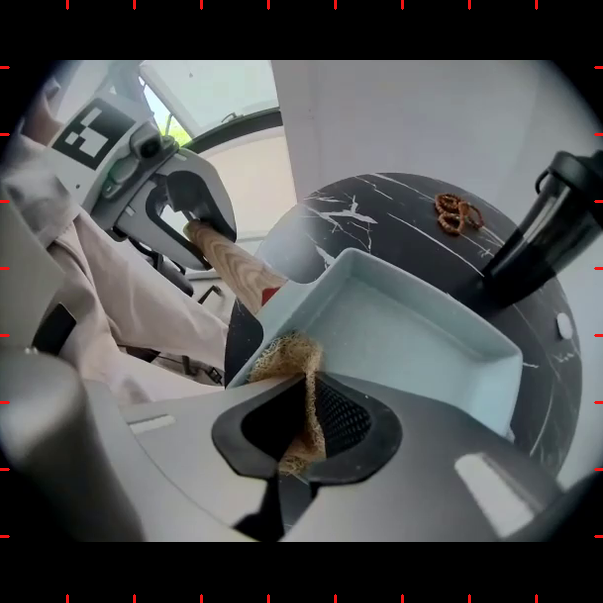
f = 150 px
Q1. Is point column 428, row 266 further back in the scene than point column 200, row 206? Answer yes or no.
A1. Yes.

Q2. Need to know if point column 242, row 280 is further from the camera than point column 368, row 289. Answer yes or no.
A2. No.

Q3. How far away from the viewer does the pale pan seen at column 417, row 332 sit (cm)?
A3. About 11 cm.

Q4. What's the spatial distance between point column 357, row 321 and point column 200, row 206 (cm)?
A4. About 19 cm.

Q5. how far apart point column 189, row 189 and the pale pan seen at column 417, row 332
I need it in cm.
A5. About 26 cm.

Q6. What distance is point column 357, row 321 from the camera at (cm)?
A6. About 13 cm.

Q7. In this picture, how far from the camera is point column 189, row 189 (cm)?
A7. About 11 cm.

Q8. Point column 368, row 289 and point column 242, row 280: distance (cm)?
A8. About 12 cm.

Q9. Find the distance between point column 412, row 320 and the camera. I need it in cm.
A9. About 12 cm.

